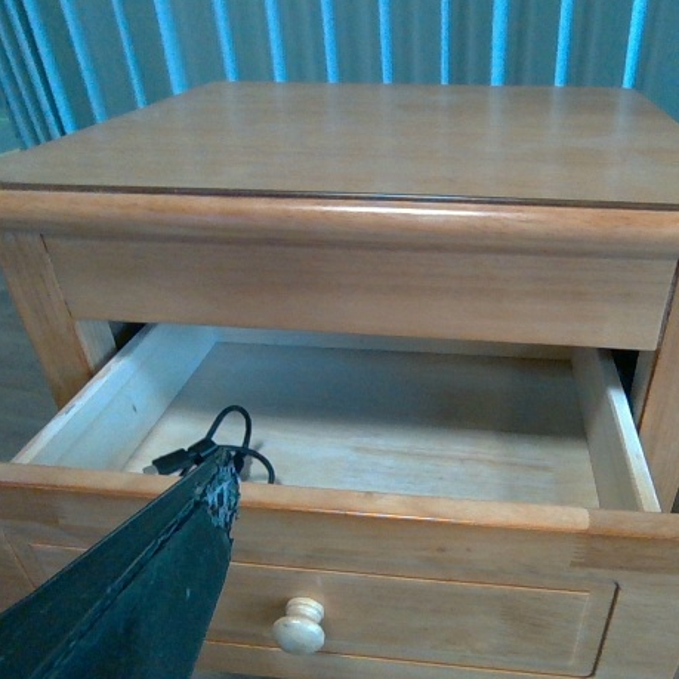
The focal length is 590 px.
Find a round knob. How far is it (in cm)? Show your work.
Pixel: (298, 626)
Edge pixels: (272, 625), (321, 625)
Size in pixels = 321 - 272 = 49 px
Real size ≈ 2.2 cm
Distance from the camera = focal length × real size / size in pixels = 590 × 2.2 / 49 = 26.5 cm
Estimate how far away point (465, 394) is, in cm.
49.0
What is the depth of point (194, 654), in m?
0.09
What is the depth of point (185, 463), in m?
0.36
